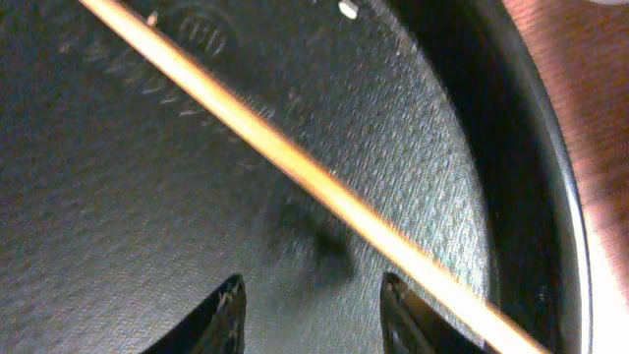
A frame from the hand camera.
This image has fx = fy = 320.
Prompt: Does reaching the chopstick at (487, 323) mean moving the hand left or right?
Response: Right

